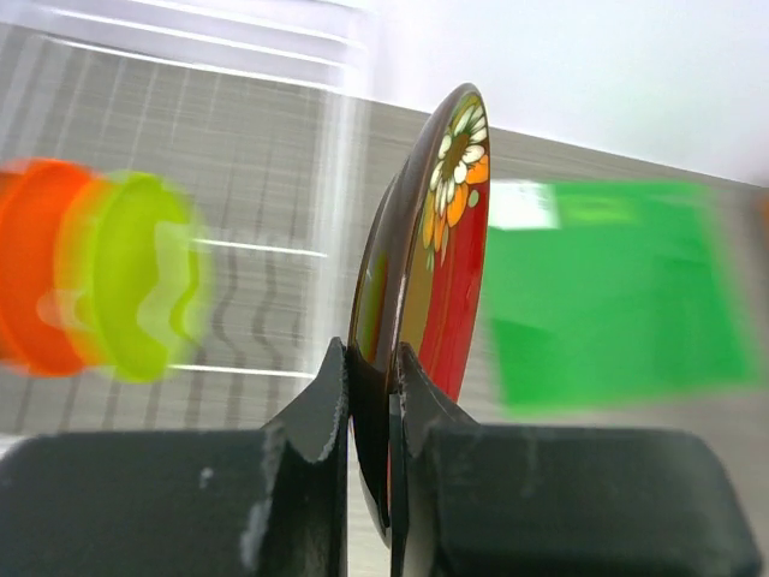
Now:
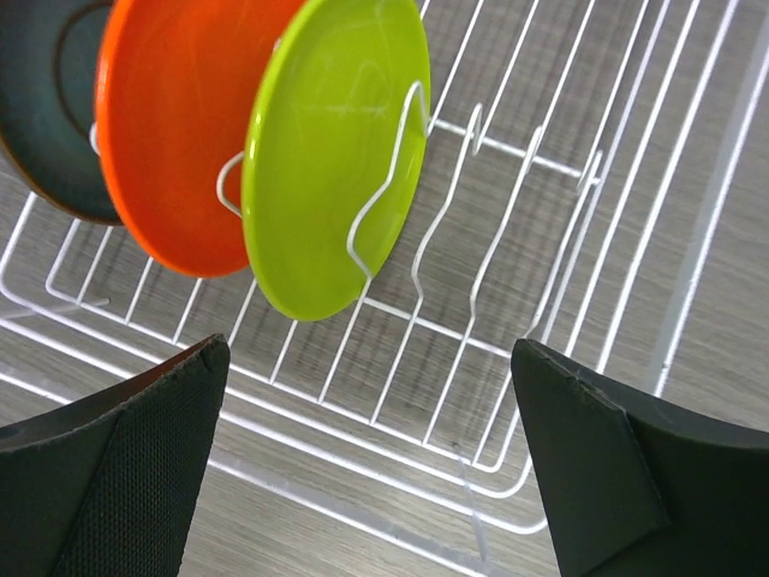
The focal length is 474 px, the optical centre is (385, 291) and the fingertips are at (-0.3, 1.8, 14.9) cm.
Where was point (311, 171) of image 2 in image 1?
[128, 289]
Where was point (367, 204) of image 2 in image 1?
[172, 301]
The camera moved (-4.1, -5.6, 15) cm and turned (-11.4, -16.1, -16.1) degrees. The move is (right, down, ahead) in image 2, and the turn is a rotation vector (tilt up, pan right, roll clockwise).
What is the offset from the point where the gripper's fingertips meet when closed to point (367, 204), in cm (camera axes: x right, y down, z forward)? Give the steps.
Match in image 1: (172, 301)
Lens distortion: too large to triangulate
Estimated depth ~ 23.8 cm
Right of the camera = (x - centre x) * depth / focal length = (367 - 385) * 23.8 / 474 = -0.9 cm
Down from the camera = (y - centre y) * depth / focal length = (204 - 291) * 23.8 / 474 = -4.4 cm
Offset = (right, down, depth) - fingertips = (-0.9, -4.4, 23.8) - (-0.3, 1.8, 14.9) = (-0.6, -6.2, 8.9) cm
Between the fingers? no
